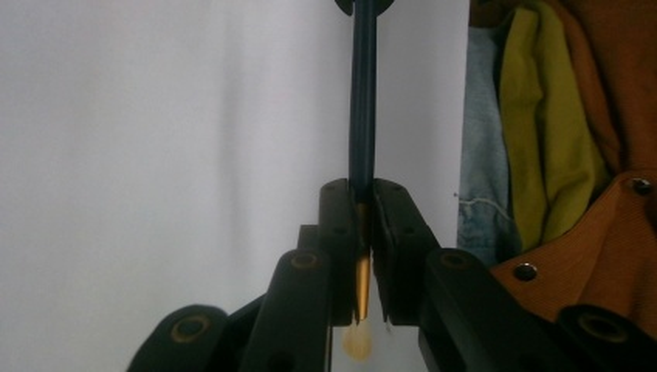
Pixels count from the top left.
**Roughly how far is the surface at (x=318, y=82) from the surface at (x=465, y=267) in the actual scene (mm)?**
Approx. 138 millimetres.

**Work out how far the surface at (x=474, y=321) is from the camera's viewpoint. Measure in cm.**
Approx. 5.4 centimetres.

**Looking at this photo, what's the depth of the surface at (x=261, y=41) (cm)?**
Approx. 17.7 centimetres.

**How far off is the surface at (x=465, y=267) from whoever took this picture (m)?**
Approx. 0.068 metres.

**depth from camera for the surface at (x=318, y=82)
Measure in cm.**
Approx. 18.0 centimetres.

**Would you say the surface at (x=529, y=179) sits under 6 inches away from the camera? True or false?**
False.

